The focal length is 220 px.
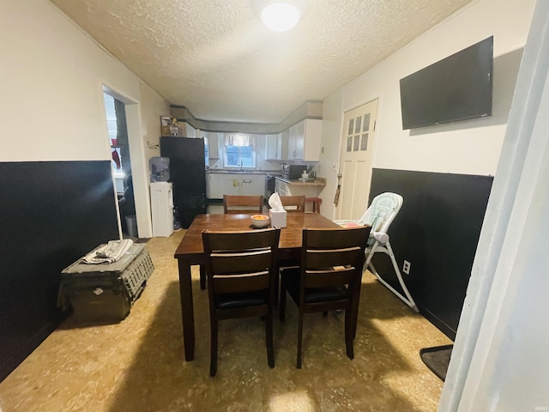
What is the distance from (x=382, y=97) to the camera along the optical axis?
7.84 ft

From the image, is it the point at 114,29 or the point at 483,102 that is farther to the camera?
the point at 114,29

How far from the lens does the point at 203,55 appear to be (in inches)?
91.2

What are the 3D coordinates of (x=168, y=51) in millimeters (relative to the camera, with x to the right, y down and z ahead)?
(-1100, -1599, 2260)

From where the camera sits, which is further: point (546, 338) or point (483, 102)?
point (483, 102)

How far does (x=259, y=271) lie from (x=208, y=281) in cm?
29

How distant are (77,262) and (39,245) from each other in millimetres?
289

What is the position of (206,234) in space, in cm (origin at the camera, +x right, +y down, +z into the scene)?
(-34, 14, 109)

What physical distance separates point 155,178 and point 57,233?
2.01 metres

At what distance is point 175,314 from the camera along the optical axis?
1.82m

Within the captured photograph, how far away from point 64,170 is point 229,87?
2.45 meters

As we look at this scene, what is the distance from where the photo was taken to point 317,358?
4.77 feet

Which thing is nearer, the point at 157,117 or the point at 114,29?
the point at 114,29

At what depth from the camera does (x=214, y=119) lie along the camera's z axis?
618 centimetres

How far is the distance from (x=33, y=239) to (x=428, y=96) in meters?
3.03

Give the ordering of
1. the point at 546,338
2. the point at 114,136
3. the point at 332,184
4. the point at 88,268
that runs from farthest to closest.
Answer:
the point at 114,136, the point at 332,184, the point at 88,268, the point at 546,338

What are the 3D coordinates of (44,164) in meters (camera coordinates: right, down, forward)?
(-1.62, -0.29, 1.54)

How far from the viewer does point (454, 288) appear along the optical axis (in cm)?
163

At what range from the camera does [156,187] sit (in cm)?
342

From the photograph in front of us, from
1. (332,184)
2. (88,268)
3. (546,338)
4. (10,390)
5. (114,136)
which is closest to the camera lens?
(546,338)

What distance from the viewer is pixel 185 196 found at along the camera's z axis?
13.0 ft

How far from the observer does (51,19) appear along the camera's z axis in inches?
62.6

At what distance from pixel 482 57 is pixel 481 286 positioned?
1580 mm
